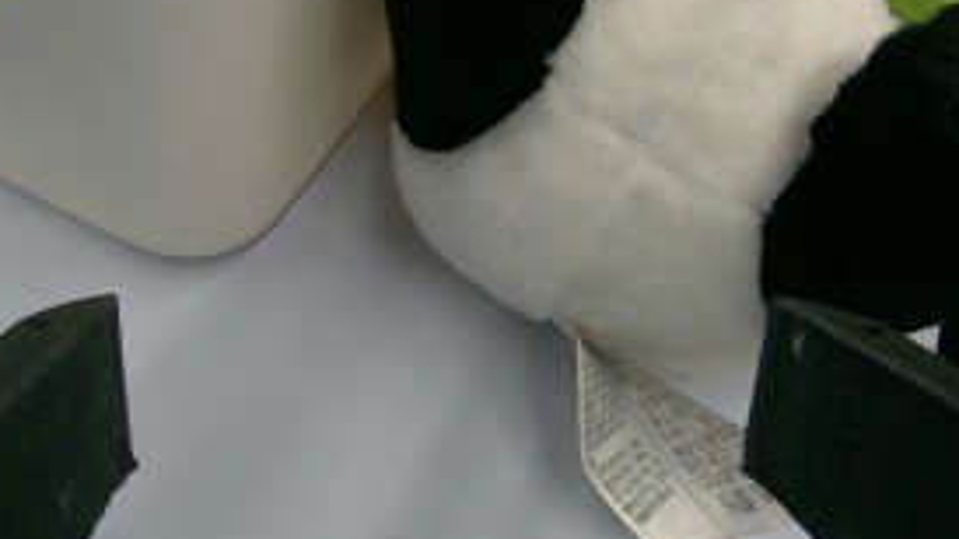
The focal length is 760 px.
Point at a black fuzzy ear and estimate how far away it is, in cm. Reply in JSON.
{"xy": [946, 204], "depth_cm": 12.5}
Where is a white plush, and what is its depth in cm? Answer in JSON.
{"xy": [596, 204], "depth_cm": 16.4}
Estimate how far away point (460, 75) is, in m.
0.161
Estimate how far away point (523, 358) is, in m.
0.225
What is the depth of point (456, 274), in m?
0.237
